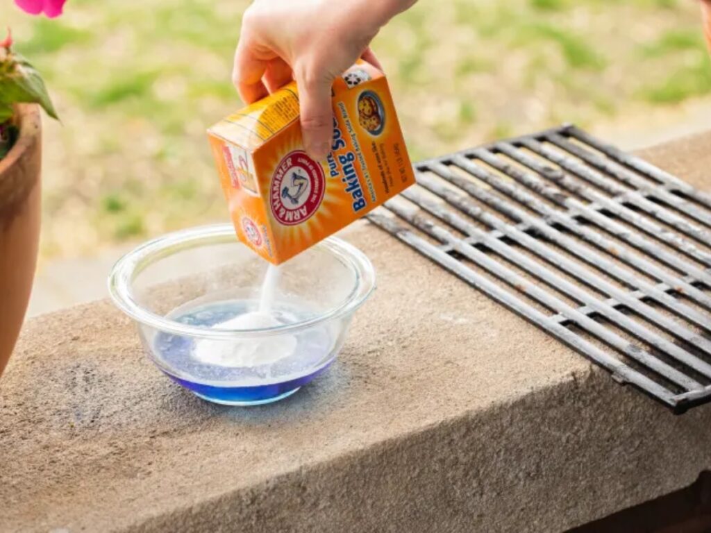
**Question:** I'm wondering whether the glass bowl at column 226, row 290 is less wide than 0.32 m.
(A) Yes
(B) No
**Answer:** (A) Yes

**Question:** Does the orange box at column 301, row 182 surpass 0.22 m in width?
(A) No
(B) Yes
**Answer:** (A) No

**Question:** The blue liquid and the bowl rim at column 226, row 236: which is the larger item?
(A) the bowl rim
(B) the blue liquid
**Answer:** (A) the bowl rim

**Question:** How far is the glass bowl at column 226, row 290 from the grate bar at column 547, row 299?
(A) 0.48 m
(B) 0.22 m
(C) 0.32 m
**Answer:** (B) 0.22 m

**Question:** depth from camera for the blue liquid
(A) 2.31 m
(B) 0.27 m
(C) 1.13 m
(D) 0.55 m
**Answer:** (C) 1.13 m

